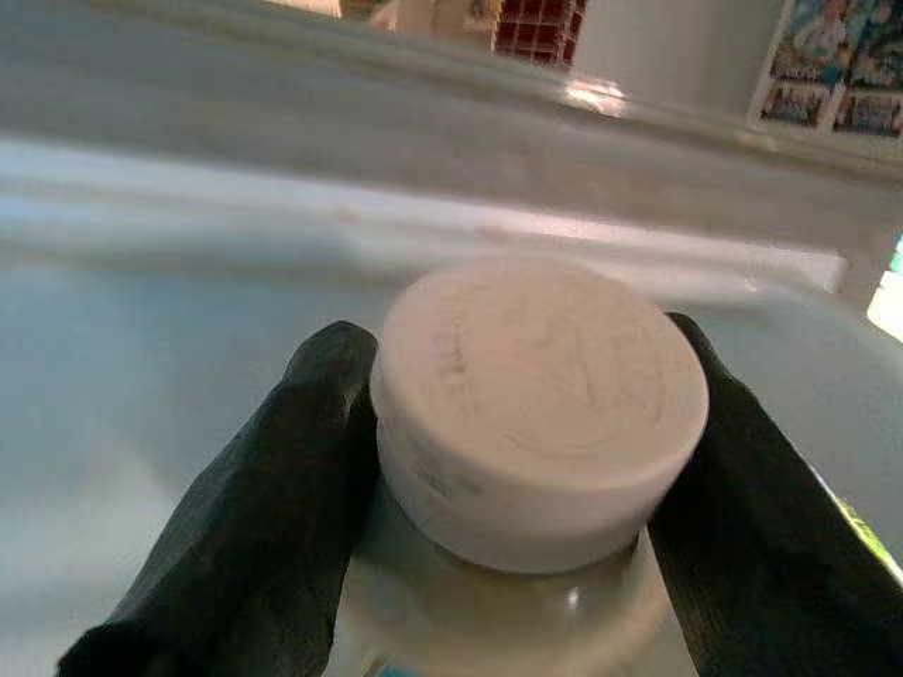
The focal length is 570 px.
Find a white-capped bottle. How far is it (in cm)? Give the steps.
Location: (543, 402)
Edge pixels: (381, 466), (673, 478)
Span in pixels = √((673 - 381)² + (478 - 466)²) = 292 px
Physical span ≈ 3.2 cm
Depth = focal length × physical span / span in pixels = 570 × 3.2 / 292 = 6.2 cm
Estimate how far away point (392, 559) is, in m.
0.070
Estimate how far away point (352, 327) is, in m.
0.086
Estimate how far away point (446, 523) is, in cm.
6.1
